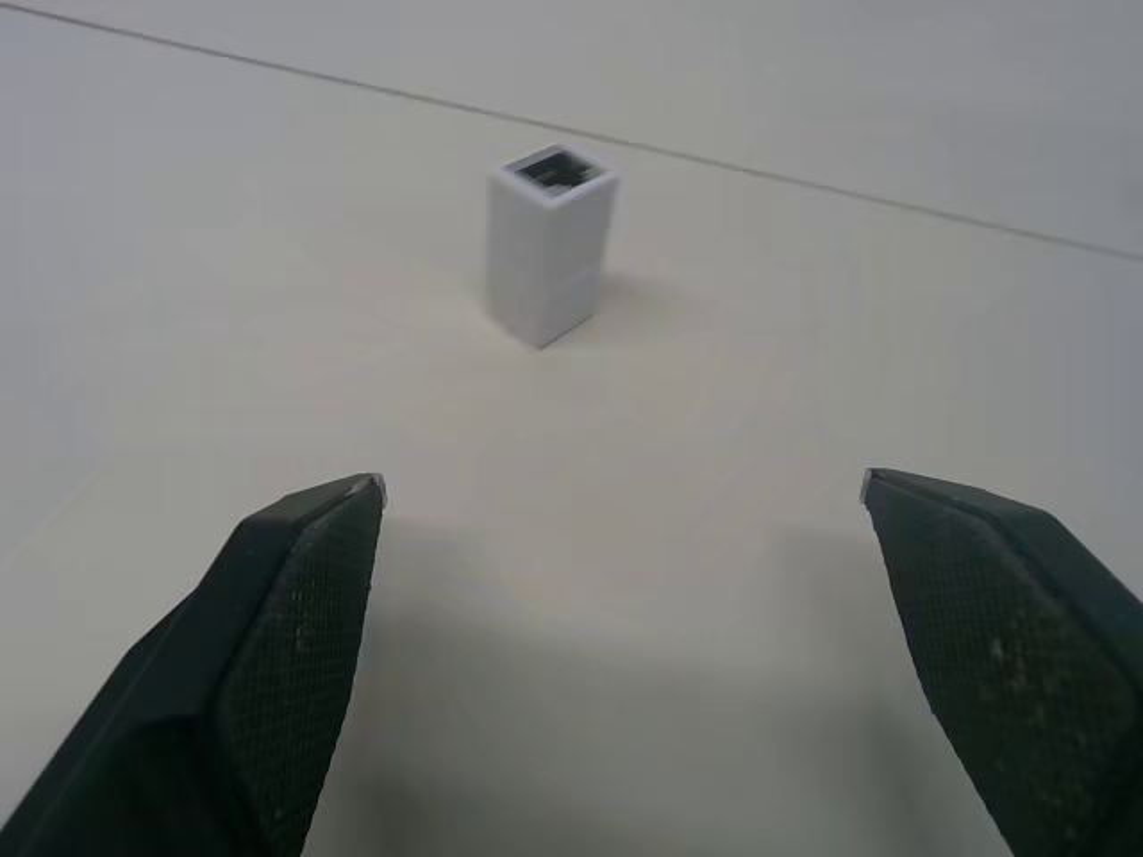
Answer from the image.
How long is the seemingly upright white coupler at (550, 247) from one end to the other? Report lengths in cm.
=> 4.3 cm.
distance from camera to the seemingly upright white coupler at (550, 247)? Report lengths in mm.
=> Somewhere near 139 mm.
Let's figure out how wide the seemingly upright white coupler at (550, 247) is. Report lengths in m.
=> Somewhere near 0.025 m.
